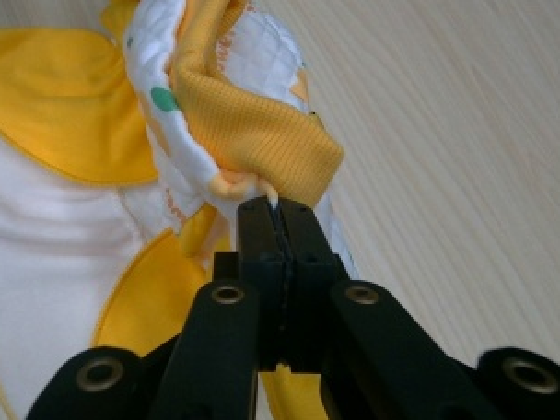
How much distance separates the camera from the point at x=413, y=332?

The camera is 2.5 inches from the point at x=413, y=332.

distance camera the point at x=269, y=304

It's about 3.1 inches away.

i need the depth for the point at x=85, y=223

I'd estimate 7.3 inches.

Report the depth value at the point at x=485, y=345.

9.3 inches from the camera.

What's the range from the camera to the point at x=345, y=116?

About 10.1 inches from the camera.

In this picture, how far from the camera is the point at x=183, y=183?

Depth: 4.4 inches.

